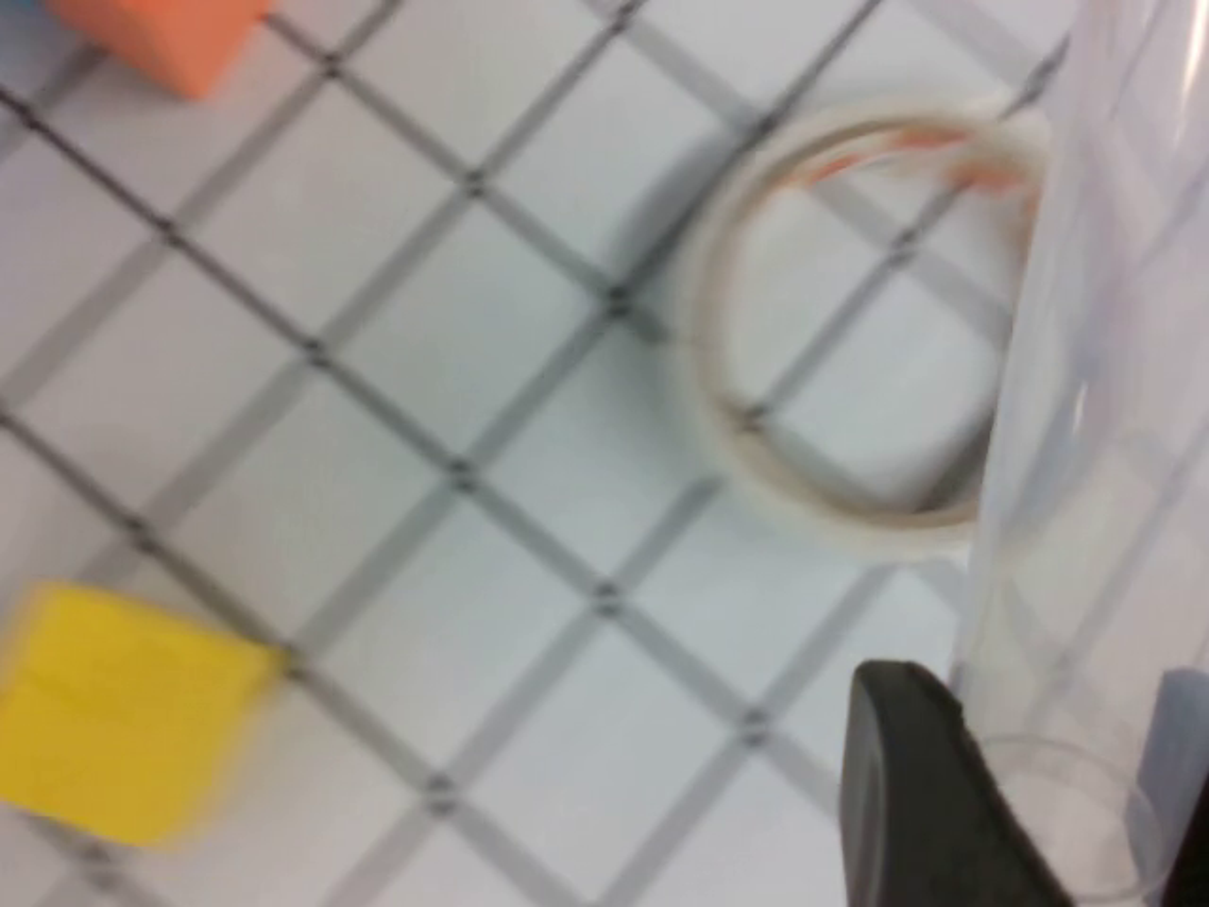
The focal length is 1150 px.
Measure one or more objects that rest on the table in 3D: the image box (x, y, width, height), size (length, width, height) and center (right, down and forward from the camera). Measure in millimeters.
- white tape roll: [673, 100, 372, 459]; [92, 70, 19]; [49, -28, 240] mm

